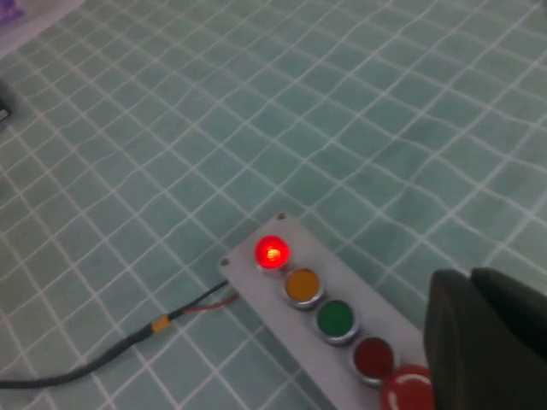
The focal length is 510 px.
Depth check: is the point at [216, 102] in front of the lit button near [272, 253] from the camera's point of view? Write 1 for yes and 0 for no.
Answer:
0
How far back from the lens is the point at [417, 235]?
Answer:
approx. 44.9 cm
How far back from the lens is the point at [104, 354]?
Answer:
approx. 45.8 cm
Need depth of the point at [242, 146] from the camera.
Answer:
approx. 56.7 cm
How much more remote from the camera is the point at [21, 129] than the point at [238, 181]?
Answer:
approx. 14.9 cm
